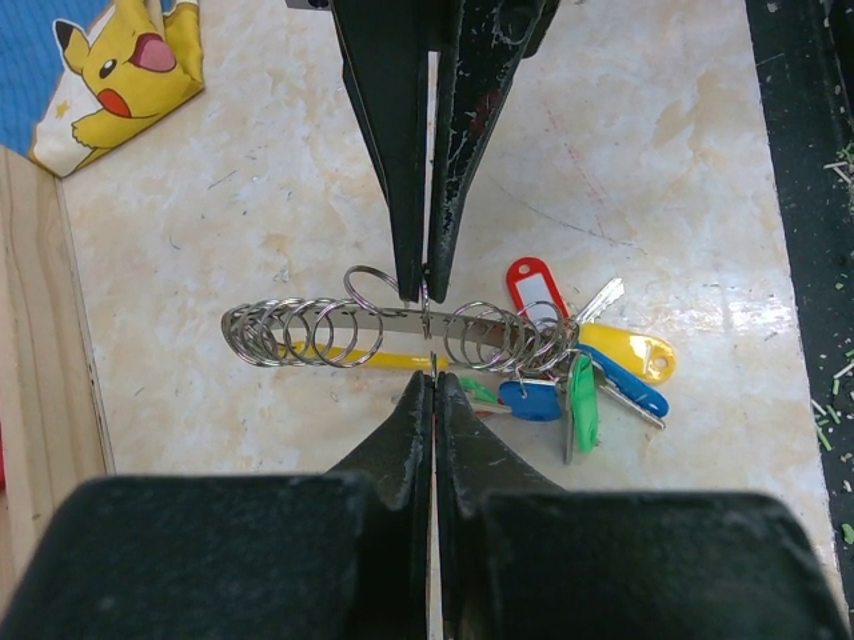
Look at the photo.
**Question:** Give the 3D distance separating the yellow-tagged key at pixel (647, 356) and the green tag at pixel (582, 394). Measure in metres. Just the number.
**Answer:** 0.047

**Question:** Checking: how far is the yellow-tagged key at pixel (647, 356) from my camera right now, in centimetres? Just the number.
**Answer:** 23.4

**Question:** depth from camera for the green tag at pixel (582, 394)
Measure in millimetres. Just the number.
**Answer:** 208

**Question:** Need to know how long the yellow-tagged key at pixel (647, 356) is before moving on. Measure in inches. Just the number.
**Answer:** 1.6

